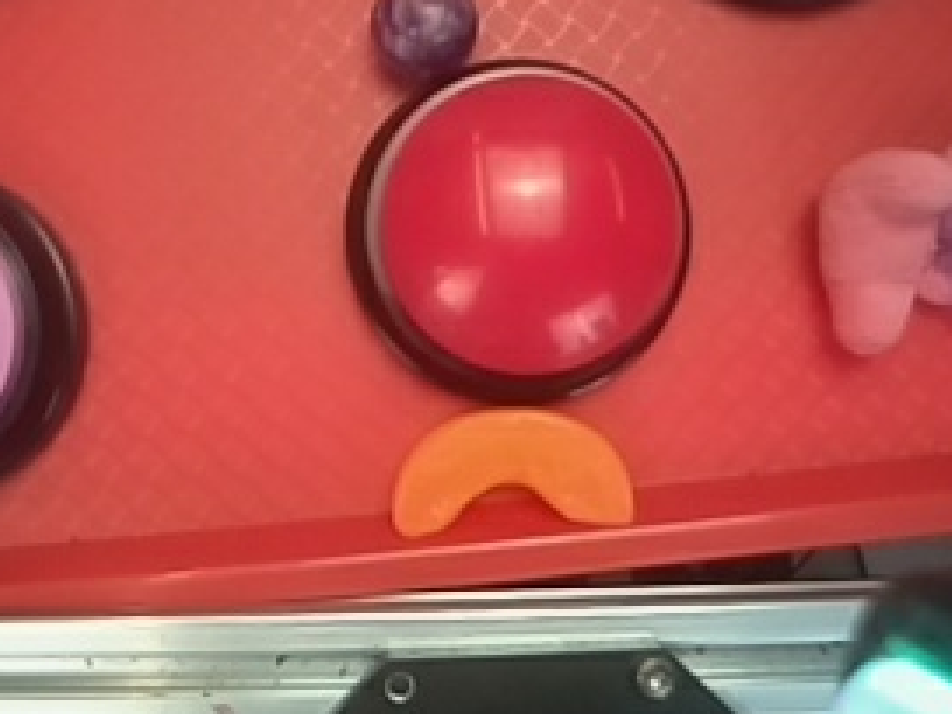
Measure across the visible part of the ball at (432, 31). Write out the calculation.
Real size ≈ 2.6 cm
Edge pixels: (372, 31), (477, 31)
Size in the image = 477 − 372 = 105 px
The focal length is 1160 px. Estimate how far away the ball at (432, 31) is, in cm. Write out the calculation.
Depth = focal length × real size / size in the image = 1160 × 2.6 / 105 = 28.7 cm
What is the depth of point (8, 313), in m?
0.27
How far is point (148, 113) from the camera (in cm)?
29.9
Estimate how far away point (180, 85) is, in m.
0.30
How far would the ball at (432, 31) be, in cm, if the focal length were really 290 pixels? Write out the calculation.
Depth = focal length × real size / size in the image = 290 × 2.6 / 105 = 7.2 cm
